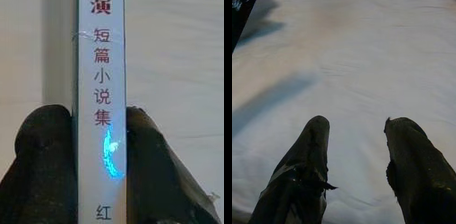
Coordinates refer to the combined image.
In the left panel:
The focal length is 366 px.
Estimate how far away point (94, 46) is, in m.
0.077
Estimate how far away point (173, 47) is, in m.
0.528
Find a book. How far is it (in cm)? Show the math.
Pixel: (102, 15)
Opposite edges: (77, 95), (125, 94)
Apparent span = √((125 − 77)² + (95 − 94)²) = 48 px
True span ≈ 1.0 cm
Depth = focal length × true span / apparent span = 366 × 1.0 / 48 = 7.6 cm
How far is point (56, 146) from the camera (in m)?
0.075
